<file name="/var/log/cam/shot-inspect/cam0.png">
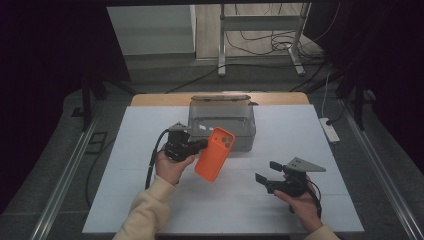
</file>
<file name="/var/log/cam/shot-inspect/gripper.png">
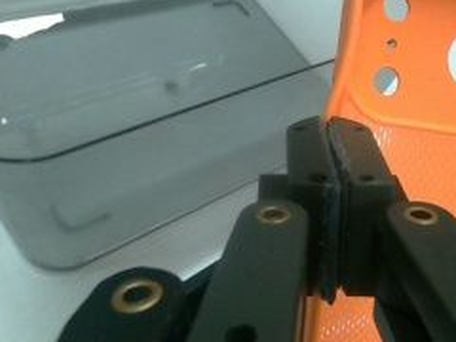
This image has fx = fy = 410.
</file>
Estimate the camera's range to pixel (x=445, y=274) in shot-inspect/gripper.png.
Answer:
5.5 cm.
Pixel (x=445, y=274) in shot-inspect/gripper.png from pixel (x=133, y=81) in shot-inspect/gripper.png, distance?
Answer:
24.8 cm.
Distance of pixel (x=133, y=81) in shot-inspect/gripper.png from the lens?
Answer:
27.5 cm.
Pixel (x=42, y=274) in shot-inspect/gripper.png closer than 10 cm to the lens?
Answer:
No.
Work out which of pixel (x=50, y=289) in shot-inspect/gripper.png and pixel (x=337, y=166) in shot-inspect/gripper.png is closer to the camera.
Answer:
Pixel (x=337, y=166) in shot-inspect/gripper.png.
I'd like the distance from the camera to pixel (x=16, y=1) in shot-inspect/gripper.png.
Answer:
29.0 cm.
